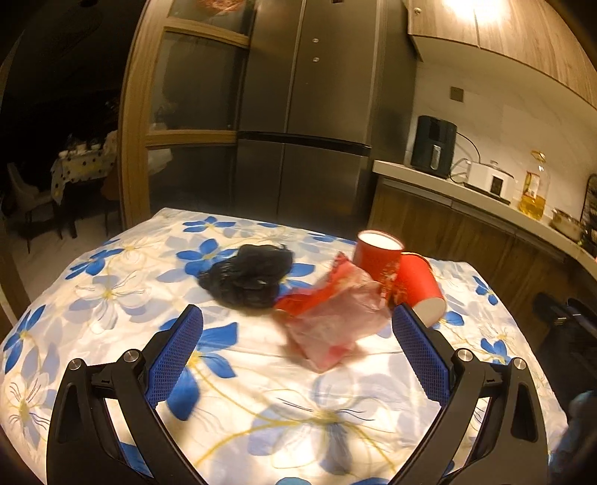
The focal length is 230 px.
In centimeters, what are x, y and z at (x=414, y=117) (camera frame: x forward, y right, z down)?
(110.4, 70.5, -75.9)

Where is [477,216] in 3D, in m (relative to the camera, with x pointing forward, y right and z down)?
(0.647, 0.654, -0.100)

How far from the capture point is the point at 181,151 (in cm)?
97.8

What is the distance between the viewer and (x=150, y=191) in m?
0.93

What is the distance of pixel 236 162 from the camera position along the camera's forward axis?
1.15 m

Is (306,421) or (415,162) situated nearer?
(306,421)

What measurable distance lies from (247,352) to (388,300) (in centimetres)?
16.2

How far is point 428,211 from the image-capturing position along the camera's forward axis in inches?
30.17

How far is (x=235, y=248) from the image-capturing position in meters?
0.35

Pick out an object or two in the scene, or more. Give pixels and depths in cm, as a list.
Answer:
- crumpled black bag (248,276): 21.2 cm
- flowered tablecloth (112,295): 19.5 cm
- steel fridge (306,123): 83.0 cm
- upright red paper cup (375,261): 22.6 cm

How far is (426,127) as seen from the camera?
900 millimetres

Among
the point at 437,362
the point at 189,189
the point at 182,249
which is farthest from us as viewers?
the point at 189,189

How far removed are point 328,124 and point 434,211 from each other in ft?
1.70

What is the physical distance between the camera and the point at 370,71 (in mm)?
608

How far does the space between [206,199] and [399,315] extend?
1.30 m

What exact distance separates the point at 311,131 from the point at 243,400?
0.89 meters

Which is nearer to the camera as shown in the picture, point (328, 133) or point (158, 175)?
point (328, 133)

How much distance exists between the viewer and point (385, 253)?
8.73 inches
